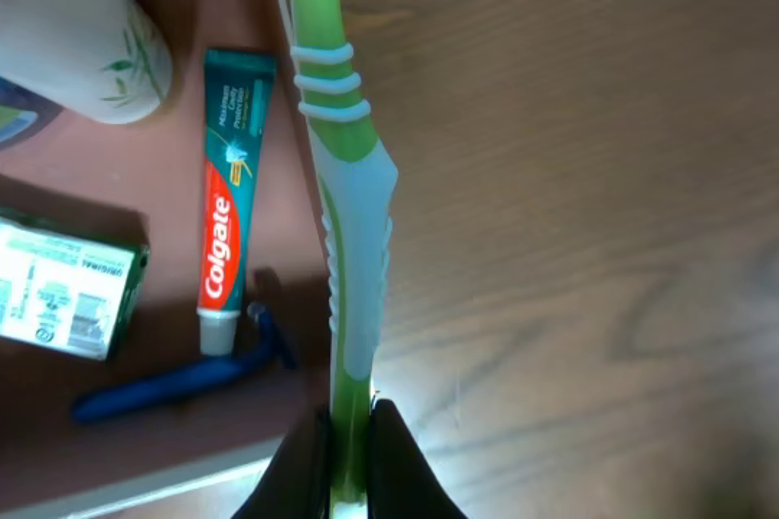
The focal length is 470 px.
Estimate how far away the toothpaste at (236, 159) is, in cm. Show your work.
True size ≈ 14.3 cm
Opposite edges: (231, 350), (240, 52)
Apparent size = √((240 - 231)² + (350 - 52)²) = 298 px
Depth = focal length × true size / apparent size = 470 × 14.3 / 298 = 22.6 cm
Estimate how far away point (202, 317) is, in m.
0.223
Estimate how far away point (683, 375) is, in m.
0.282
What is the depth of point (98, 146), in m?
0.224
